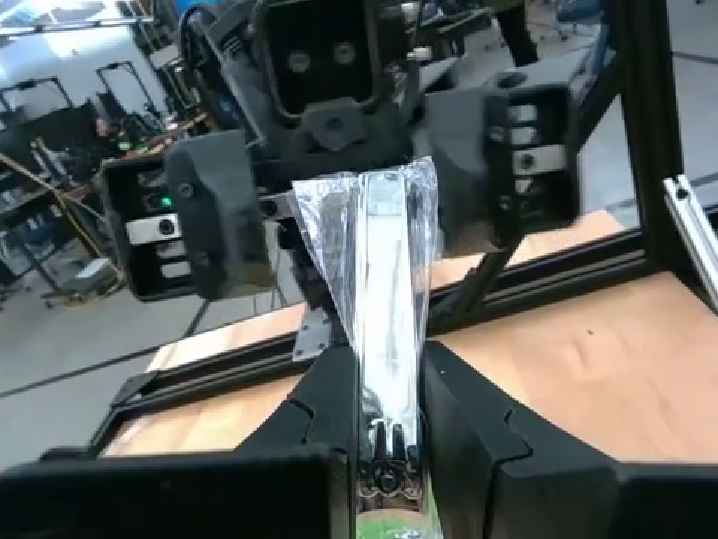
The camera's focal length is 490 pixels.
Operator: I want to know how far point (75, 372) is from point (127, 357). [millimeters] No need to be exact.
Robot: The distance is about 399 mm.
Operator: Can you tell how far the slim wrapped stick at (379, 322) is from the camera in millimeters? No need to be exact.
Robot: It's 95 mm away.
Operator: Tell me how far into the scene point (569, 283) sits, measured from the camera. [millimeters] No need to be exact.
Robot: Estimated at 561 mm.
Operator: Let me know the depth of point (651, 360). [millimeters] No need to be exact.
Robot: 445 mm.
Operator: Find the depth of point (528, 346). [millimeters] No need to be exact.
Robot: Looks like 520 mm.
Operator: What distance is point (75, 372) from the camera at in millimeters? No need to be exact.
Robot: Its depth is about 2917 mm.
